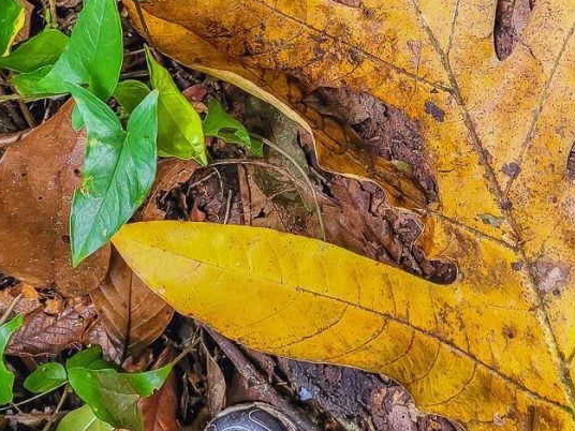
Q1. Determine the distance from the giant yellow breadfruit leaf at pixel (456, 109) to the dried brown leaf at pixel (41, 210).
[1] 53.6 cm
[2] 19.6 cm
[3] 32.4 cm
A1. [3] 32.4 cm

Q2. The giant yellow breadfruit leaf at pixel (456, 109) is how far from the camera?
[1] 147.7 cm
[2] 37.3 cm
[3] 18.7 cm
[4] 74.2 cm
A2. [4] 74.2 cm

